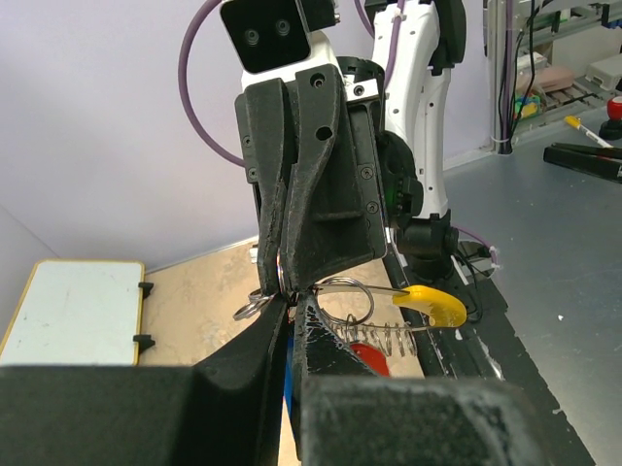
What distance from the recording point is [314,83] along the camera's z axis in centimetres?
18.9

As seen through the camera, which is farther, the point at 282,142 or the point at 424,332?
the point at 424,332

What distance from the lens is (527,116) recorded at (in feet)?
2.815

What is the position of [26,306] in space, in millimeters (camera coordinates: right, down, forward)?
(-542, 131, 700)

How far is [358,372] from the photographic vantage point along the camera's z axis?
0.077 metres

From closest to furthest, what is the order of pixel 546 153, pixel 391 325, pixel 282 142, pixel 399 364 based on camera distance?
pixel 282 142
pixel 399 364
pixel 391 325
pixel 546 153

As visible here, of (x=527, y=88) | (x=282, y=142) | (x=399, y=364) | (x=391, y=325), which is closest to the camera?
(x=282, y=142)

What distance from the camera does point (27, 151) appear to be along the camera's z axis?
0.719m

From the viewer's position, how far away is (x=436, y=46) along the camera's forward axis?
0.417m

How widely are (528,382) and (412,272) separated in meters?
0.237

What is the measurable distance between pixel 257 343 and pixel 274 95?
0.442 ft

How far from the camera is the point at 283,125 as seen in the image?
0.180 meters

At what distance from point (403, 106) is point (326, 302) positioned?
40.5 centimetres

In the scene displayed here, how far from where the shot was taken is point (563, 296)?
1.801 ft

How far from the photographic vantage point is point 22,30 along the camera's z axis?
0.591 m

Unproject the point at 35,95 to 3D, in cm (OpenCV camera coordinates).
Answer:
(-49.2, -24.7, 65.5)

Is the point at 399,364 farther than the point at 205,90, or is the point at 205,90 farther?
the point at 205,90

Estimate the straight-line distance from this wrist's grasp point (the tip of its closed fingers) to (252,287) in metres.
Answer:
0.623

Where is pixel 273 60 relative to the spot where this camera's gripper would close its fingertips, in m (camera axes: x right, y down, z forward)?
(-0.015, -0.121, 0.057)

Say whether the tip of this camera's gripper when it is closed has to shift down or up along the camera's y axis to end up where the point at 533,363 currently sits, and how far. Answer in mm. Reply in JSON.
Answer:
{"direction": "down", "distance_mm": 145}

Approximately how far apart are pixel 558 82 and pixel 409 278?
2.113 feet

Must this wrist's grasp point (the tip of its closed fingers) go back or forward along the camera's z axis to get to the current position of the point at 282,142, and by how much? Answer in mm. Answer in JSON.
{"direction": "forward", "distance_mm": 29}

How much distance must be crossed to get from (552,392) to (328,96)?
0.486 metres

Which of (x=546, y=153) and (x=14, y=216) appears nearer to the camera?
(x=546, y=153)

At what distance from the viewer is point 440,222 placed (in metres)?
0.526

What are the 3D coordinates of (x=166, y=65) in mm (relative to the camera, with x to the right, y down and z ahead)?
(-259, -296, 649)

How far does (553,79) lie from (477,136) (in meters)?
0.264
